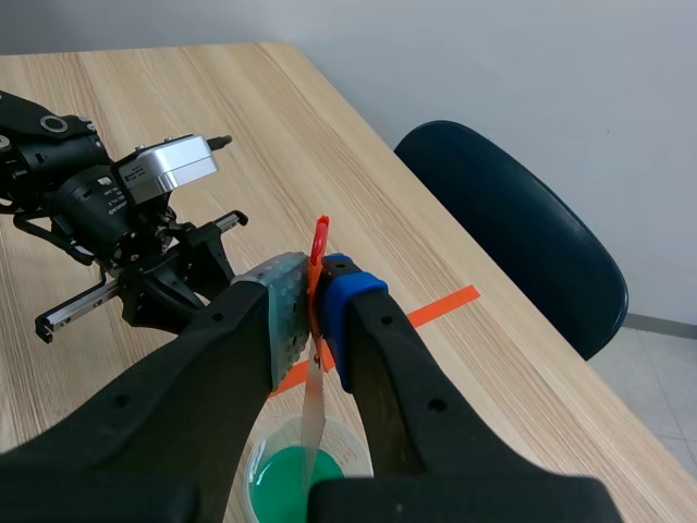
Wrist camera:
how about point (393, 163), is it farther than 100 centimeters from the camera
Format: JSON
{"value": false}
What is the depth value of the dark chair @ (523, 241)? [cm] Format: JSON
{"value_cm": 60.7}
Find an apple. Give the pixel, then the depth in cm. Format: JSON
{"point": null, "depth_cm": null}
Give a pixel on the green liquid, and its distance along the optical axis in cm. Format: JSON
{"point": [278, 479], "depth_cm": 35.1}
